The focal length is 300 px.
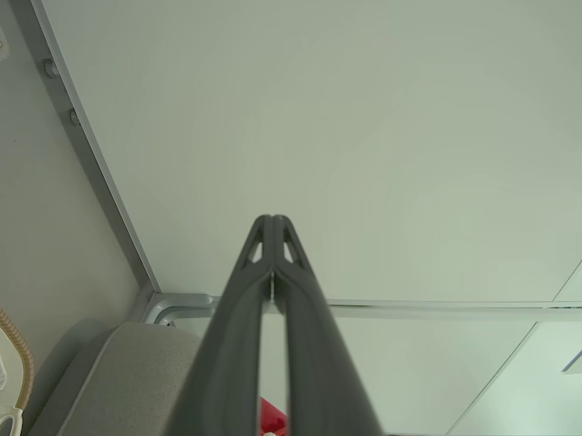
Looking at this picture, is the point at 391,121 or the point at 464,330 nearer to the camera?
the point at 391,121

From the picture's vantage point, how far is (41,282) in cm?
54.7

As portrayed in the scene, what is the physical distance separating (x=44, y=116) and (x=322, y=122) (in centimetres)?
56.1

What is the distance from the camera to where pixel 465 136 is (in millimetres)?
569

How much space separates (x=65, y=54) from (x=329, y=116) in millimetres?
499

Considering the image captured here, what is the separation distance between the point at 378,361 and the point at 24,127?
3.978ft

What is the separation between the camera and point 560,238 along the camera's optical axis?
0.713 meters

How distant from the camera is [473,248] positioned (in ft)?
2.432

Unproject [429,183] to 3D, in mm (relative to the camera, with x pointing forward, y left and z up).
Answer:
(637, -286, 72)

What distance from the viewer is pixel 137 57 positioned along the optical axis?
0.494 m

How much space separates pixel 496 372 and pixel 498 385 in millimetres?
95

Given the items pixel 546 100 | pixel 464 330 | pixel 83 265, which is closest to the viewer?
pixel 546 100

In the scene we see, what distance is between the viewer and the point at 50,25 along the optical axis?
459mm

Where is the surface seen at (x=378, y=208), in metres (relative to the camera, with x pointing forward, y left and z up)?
(0.684, -0.197, 0.024)

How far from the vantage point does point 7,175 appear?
0.470m

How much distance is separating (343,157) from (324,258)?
0.297m

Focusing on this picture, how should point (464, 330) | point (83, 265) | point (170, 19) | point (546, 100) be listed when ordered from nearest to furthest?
point (170, 19), point (546, 100), point (83, 265), point (464, 330)

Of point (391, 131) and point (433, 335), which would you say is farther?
point (433, 335)

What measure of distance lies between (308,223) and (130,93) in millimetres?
468

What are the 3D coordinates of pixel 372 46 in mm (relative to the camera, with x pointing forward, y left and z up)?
(482, -134, 280)

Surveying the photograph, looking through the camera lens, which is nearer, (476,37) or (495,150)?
(476,37)

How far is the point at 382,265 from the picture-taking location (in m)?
0.801

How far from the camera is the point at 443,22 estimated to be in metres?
0.458
